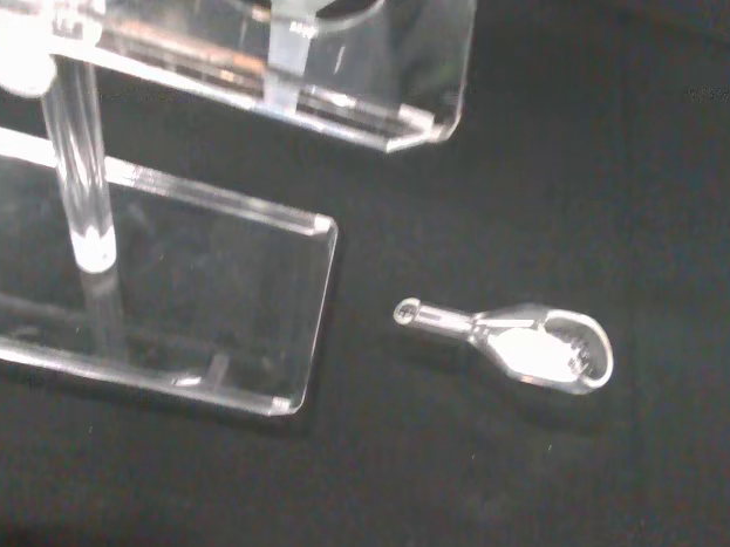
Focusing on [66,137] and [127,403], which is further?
[127,403]

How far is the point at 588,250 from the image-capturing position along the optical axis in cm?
37.9

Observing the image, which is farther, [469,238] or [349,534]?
[469,238]

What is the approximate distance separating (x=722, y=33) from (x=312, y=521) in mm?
417

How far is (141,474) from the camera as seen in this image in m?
0.28

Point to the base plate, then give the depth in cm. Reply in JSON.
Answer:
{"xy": [211, 301], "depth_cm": 31.4}

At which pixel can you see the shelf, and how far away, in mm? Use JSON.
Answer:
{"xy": [388, 91], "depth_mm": 153}

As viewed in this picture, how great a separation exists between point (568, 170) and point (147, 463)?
265mm

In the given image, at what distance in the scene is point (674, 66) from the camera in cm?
45.6

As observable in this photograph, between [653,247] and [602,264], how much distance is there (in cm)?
3.5

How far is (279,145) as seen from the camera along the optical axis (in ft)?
1.17

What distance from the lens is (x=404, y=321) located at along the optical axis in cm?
33.4

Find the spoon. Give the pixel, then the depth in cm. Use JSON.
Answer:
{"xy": [536, 347], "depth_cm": 33.4}

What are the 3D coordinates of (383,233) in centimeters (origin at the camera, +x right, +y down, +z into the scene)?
(0.9, -2.0, 35.1)

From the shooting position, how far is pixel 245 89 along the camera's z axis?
0.15m

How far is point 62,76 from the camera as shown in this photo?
0.645ft

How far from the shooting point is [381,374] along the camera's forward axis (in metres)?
0.32

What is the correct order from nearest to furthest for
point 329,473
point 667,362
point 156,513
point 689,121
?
point 156,513
point 329,473
point 667,362
point 689,121

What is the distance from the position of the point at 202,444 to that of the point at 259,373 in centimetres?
3.7

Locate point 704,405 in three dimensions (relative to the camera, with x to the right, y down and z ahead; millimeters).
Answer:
(168, 66, 357)

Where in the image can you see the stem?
(287, 43)
